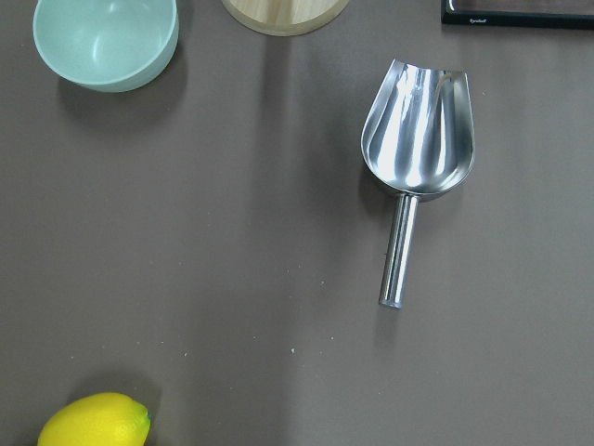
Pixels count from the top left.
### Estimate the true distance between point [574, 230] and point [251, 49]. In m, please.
0.353

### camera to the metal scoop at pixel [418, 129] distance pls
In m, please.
0.392

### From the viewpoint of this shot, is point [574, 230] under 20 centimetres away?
nope

